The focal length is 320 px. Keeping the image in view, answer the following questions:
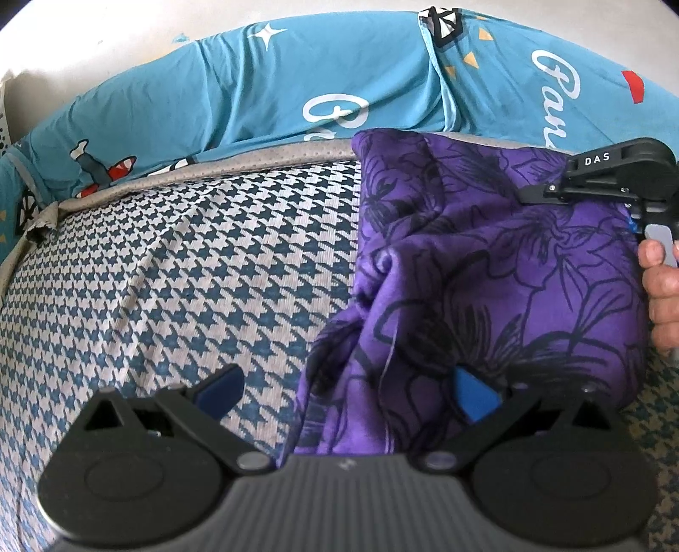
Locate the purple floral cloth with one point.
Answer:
(488, 263)

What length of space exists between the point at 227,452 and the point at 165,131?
426mm

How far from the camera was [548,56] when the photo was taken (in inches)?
10.02

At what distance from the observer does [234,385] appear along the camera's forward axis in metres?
0.117

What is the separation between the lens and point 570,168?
195 millimetres

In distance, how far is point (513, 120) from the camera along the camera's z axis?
311 millimetres

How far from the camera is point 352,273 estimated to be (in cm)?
22.9

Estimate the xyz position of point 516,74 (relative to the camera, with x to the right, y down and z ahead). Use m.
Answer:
(0.207, -0.264, 0.277)

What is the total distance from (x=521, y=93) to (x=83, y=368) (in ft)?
1.787

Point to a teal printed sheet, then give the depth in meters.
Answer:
(212, 98), 0.309 meters

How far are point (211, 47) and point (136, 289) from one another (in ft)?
0.992

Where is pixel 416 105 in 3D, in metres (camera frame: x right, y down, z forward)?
(0.081, -0.215, 0.317)

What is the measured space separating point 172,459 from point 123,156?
0.473m

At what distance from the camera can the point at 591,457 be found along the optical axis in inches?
1.87

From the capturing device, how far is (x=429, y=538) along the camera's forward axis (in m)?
0.038

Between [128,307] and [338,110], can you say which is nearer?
[128,307]

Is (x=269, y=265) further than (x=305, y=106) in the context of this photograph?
No

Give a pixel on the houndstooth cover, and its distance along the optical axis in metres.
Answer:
(212, 263), 0.247 metres

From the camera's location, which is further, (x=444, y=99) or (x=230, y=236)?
(x=444, y=99)

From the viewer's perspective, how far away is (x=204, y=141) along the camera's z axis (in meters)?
0.344
